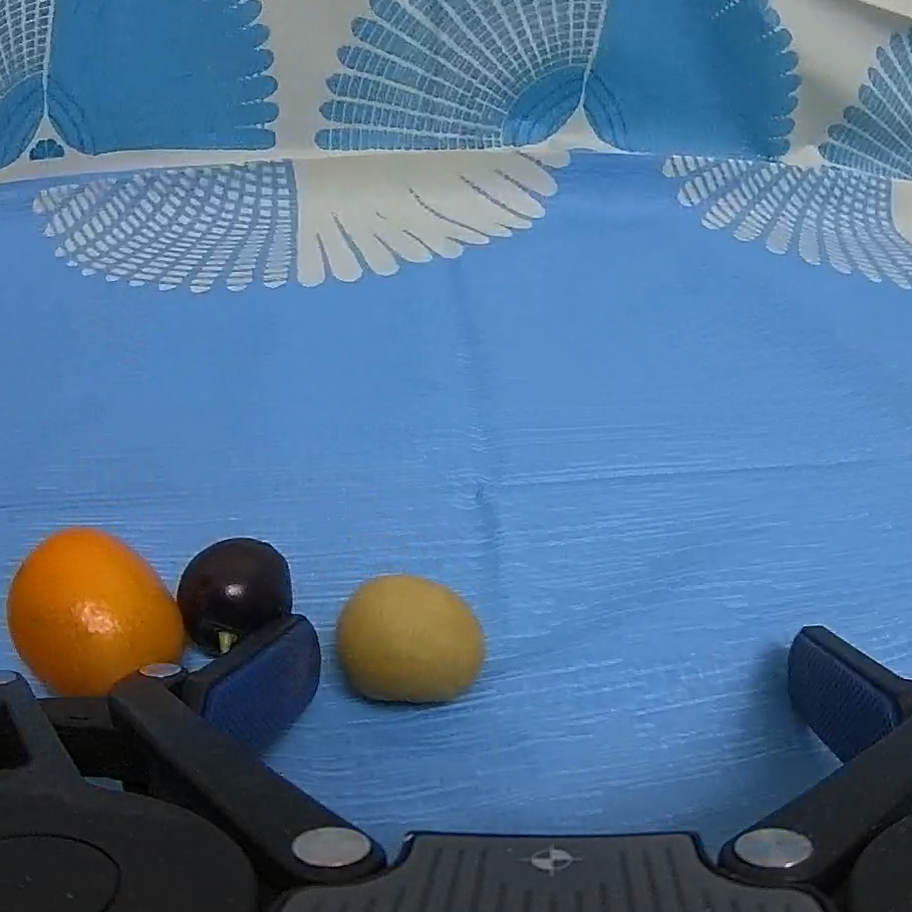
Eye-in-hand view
How far does the oval orange fruit at x=95, y=614 lie from the point of view of this shot in inches? Just the number.
4.5
Quick one: is the yellow fruit at x=412, y=637 under 0.5 inches wide? True or false?
False.
Of the dark round fruit at x=236, y=591 and the blue cloth, which has the smaller depth?
dark round fruit
I want to know how far the yellow fruit at x=412, y=637 is from the camera. Report lengths in inches. Just the number.
5.2
